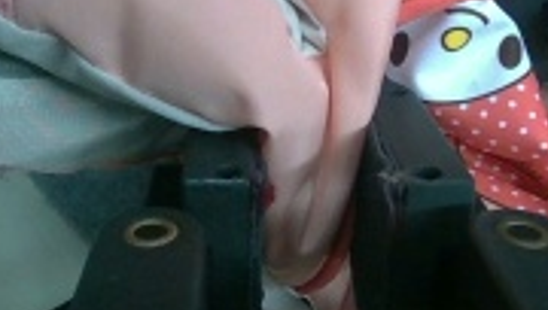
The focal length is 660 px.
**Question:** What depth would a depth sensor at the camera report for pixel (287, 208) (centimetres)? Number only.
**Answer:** 8.9

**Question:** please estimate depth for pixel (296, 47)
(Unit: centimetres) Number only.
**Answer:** 8.0

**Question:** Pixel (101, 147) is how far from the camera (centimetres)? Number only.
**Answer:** 8.4

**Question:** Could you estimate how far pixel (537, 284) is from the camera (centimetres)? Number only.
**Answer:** 6.3

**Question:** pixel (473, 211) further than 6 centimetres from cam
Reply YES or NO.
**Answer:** YES

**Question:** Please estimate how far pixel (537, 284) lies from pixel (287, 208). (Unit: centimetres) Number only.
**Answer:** 3.5

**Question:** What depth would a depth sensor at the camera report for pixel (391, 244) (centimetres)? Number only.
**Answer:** 7.5

